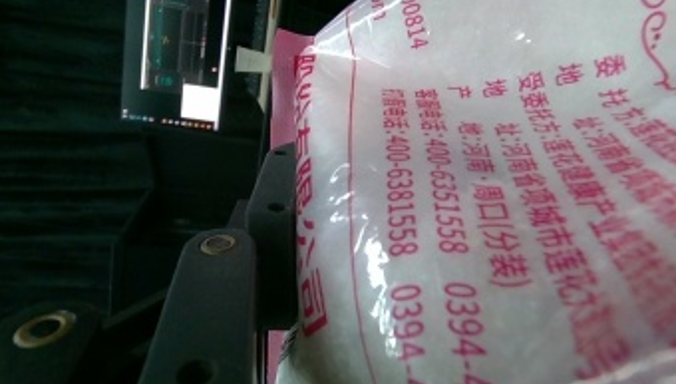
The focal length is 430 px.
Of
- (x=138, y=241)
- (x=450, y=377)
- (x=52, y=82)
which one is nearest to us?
(x=450, y=377)

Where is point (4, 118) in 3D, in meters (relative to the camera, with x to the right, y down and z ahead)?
(-1.534, -0.339, 1.964)

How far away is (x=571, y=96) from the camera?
0.385 feet

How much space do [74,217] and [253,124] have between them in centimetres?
106.7

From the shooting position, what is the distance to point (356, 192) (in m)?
0.087

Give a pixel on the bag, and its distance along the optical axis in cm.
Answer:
(535,188), 8.9 cm

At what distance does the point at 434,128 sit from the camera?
4.31 inches

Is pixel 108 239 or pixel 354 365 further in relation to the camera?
pixel 108 239

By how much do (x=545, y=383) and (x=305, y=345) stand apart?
0.129 feet

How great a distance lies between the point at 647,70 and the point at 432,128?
0.055m

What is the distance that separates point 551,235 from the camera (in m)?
0.080

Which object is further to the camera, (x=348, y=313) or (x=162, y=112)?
(x=162, y=112)

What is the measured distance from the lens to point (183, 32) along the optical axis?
1.711m

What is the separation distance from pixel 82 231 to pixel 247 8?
1380mm

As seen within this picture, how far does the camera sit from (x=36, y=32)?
188.8cm

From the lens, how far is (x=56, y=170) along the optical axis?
2.064 meters

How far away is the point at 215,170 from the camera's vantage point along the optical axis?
6.717ft

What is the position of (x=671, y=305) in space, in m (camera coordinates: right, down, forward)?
(0.052, 0.018, 0.067)
